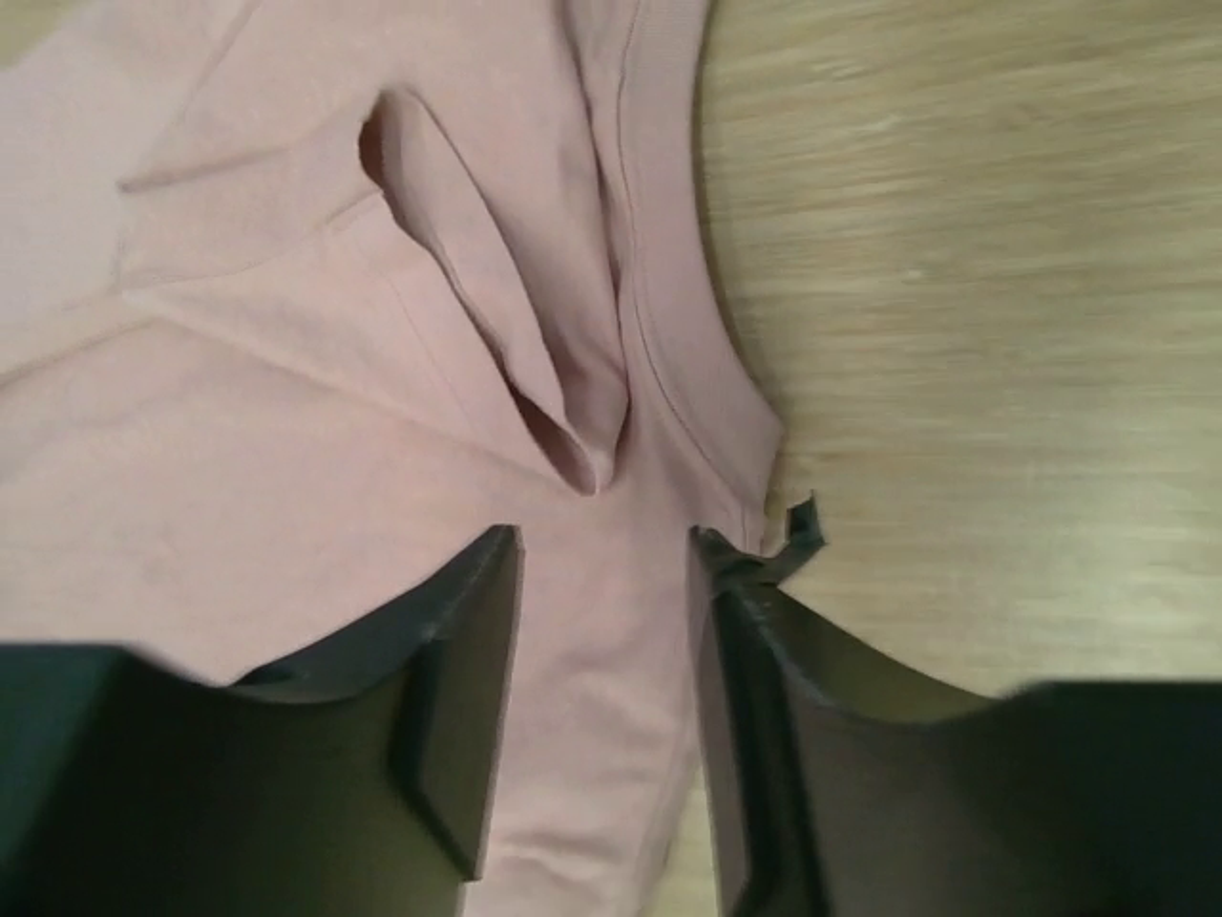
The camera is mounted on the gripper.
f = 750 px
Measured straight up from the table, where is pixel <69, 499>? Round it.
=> 0 inches
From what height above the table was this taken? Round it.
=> 8 inches
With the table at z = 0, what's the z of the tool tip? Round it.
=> 3 inches
